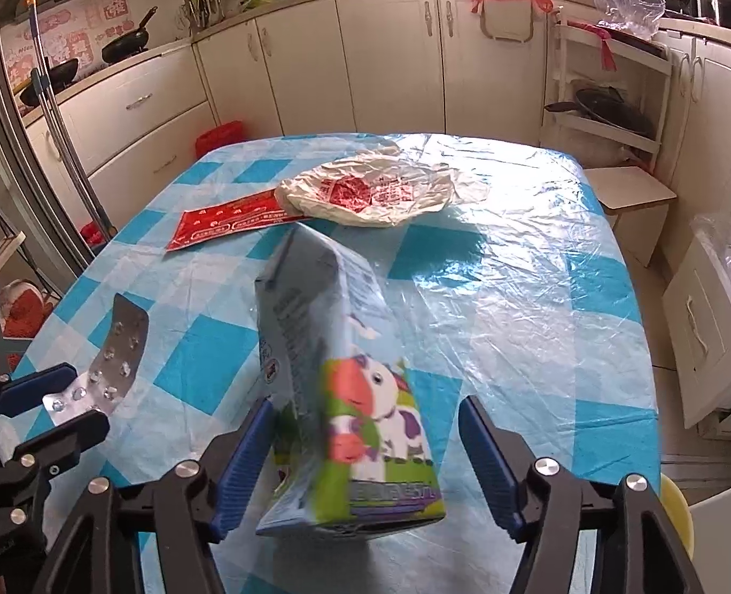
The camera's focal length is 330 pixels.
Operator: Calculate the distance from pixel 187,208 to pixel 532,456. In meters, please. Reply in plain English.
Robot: The real-world distance between pixel 187,208 and pixel 532,456 is approximately 0.369 m.
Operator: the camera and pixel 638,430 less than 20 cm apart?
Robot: Yes
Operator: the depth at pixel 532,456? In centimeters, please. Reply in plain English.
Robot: In this image, the depth of pixel 532,456 is roughly 7.5 cm.
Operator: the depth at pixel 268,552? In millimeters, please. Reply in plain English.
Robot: From the lens, pixel 268,552 is about 96 mm away.
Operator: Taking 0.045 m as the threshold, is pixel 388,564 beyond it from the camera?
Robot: Yes
